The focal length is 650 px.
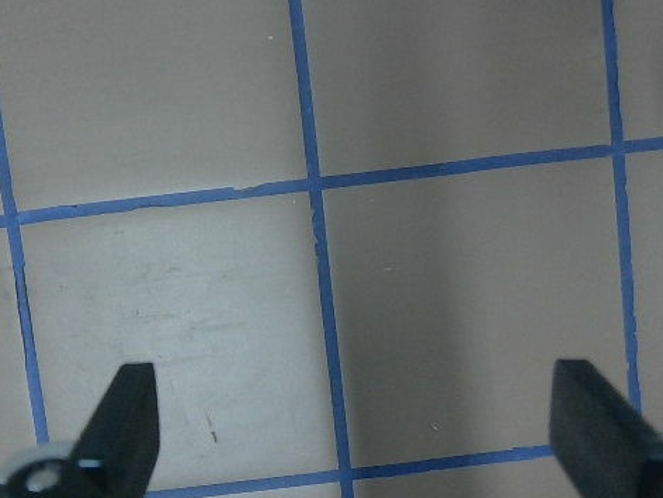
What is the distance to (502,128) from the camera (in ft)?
1.68

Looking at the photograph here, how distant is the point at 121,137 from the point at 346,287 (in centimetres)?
21.0

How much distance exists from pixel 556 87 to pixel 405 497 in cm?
34.3

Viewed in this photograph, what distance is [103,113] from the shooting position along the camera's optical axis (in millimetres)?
489

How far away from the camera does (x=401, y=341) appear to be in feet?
1.70

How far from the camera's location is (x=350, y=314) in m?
0.51

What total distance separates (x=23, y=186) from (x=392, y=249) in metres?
0.29

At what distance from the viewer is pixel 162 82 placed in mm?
491

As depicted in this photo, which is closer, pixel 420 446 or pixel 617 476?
pixel 617 476

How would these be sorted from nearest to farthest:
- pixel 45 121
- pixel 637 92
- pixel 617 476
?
pixel 617 476 < pixel 45 121 < pixel 637 92

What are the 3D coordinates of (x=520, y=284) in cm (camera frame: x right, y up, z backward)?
(14.8, -2.8, -52.1)

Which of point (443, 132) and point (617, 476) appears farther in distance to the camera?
point (443, 132)

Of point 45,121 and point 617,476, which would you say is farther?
point 45,121

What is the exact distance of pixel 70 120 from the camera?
0.49m

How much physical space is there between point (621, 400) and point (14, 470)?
0.10 meters

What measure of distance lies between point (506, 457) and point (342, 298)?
0.18 meters

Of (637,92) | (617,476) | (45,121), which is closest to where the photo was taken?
(617,476)

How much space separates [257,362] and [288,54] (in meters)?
0.24

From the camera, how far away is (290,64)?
496 mm

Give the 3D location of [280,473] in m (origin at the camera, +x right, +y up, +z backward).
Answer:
(-0.041, -0.176, -0.519)

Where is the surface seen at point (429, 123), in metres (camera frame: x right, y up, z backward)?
(0.076, 0.098, -0.506)

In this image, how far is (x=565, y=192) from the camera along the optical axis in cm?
51.9

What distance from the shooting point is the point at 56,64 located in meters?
0.48
